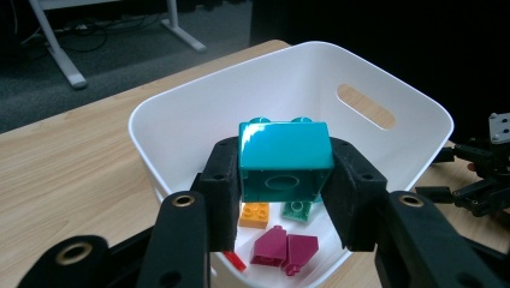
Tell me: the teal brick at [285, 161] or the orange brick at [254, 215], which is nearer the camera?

The teal brick.

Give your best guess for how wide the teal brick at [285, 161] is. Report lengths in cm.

3.2 cm.

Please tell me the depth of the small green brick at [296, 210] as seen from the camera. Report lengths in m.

0.302 m.

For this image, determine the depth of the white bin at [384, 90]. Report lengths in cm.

29.2 cm.

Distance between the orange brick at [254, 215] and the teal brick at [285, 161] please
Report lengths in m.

0.211 m.

